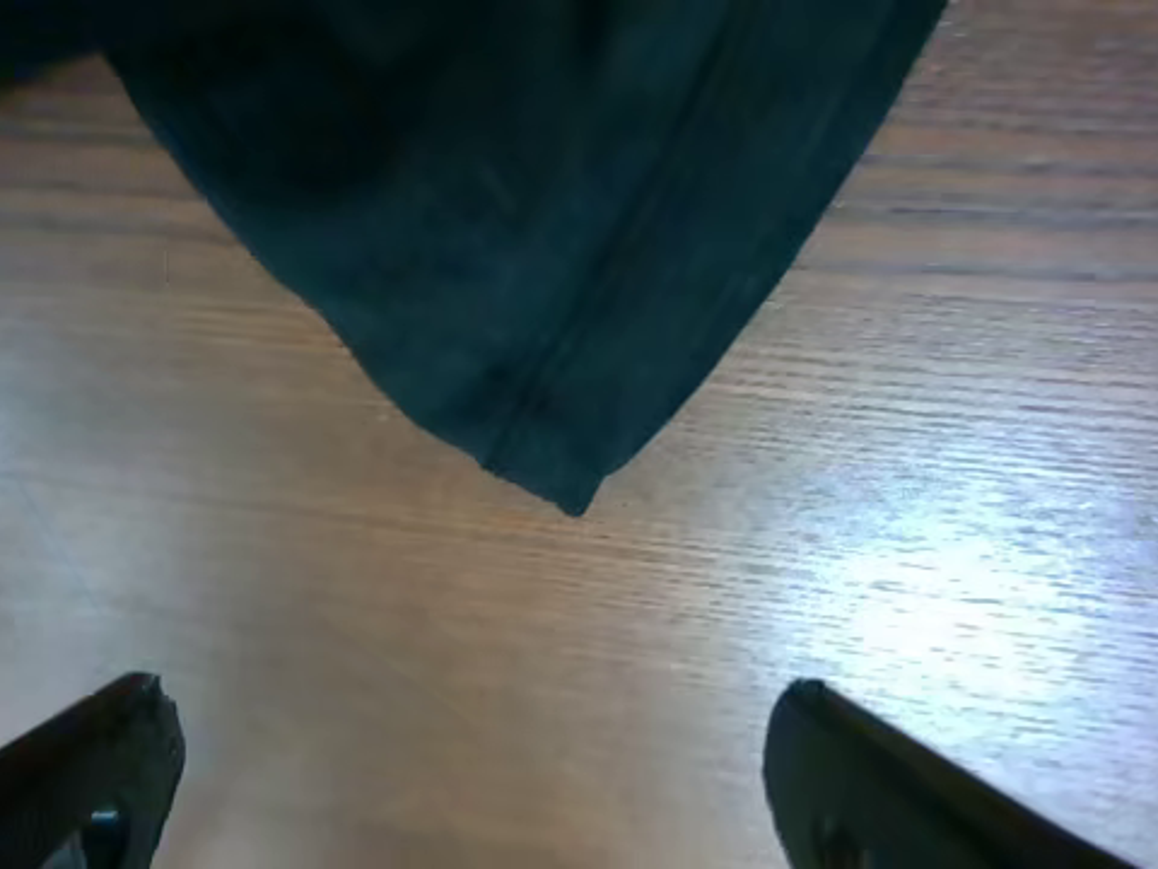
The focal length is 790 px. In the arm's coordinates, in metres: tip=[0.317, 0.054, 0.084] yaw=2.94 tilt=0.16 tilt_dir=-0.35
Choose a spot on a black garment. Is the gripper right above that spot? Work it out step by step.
Black garment: pixel (529, 177)
Where the gripper would land: (538, 430)
Error right in the image ≈ -0.004 m
Error up in the image ≈ 0.054 m
Image right, in the arm's axes = (cos(yaw), sin(yaw)) = (cos(2.94), sin(2.94)) = (-0.980, 0.200)
Image up, in the arm's axes = (-sin(yaw), cos(yaw)) = (-0.200, -0.980)
Move = error right × image right + error up × image up = -0.004 × (-0.980, 0.200) + 0.054 × (-0.200, -0.980) = (-0.007, -0.054) m
Target = tip + move = (0.317, 0.054) + (-0.007, -0.054) = (0.310, 0.000) m
Distance to move = √((-0.007)² + (-0.054)²) = 0.054 m
Lined up (within 0.02 m)? 0.054 ≥ 0.02, so no
